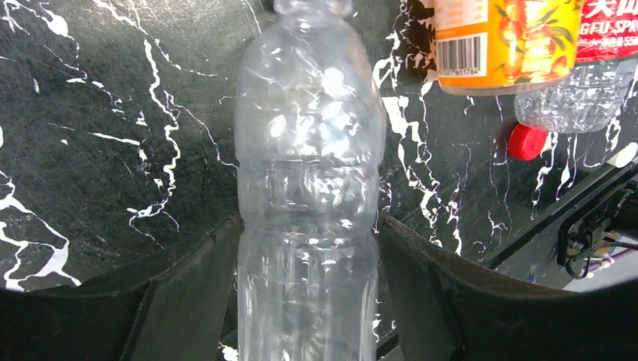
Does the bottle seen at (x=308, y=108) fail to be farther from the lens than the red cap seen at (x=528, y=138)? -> yes
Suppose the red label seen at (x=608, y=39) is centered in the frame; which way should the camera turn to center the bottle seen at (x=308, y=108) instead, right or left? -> left
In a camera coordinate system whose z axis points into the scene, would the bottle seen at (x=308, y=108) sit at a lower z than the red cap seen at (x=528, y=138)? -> yes
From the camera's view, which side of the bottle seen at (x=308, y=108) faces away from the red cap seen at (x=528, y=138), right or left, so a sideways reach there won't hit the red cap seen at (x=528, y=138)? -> left
